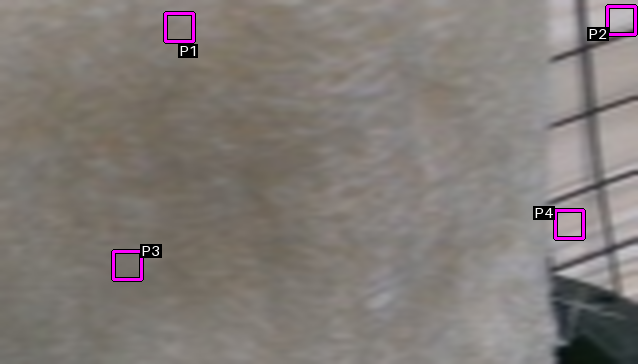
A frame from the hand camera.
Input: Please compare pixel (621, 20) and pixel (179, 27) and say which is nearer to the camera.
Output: pixel (179, 27)
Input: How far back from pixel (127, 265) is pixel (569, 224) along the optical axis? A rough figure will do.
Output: 107 millimeters behind.
